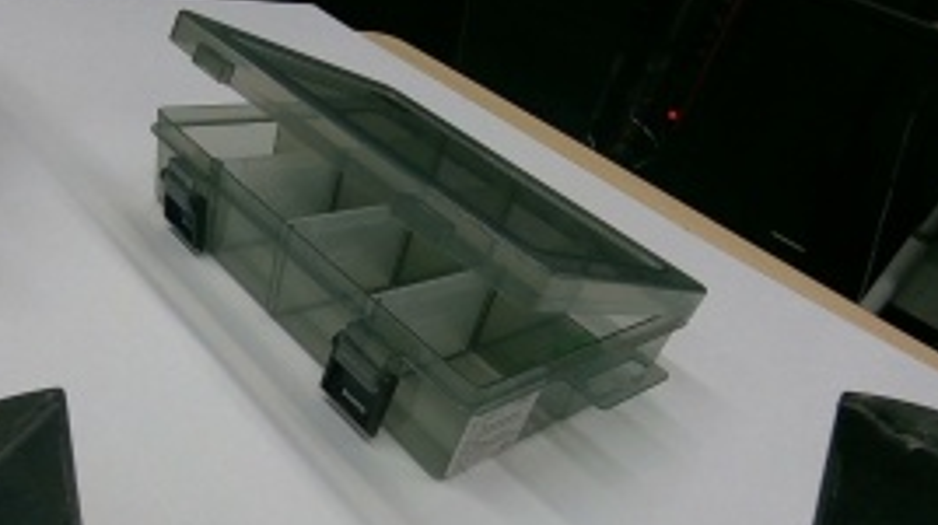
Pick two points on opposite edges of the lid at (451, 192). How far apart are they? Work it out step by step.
True span ≈ 20.6 cm
Edges: (178, 18), (641, 314)
Span in pixels = √((641 − 178)² + (314 − 18)²) = 550 px
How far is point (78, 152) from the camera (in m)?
0.355
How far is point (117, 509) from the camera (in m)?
0.206
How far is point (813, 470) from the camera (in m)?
0.299
